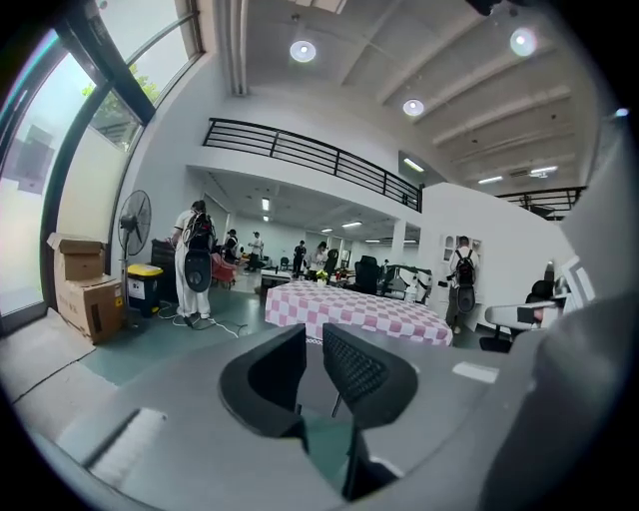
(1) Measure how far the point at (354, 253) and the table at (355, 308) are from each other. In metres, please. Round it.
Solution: 5.25 m
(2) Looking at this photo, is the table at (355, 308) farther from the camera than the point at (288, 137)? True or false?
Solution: false
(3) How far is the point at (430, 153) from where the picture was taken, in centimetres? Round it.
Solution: 404 cm
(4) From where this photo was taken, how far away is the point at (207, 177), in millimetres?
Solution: 3209 mm
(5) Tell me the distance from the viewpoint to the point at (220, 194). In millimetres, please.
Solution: 4221 mm
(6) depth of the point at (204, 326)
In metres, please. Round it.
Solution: 1.40 m
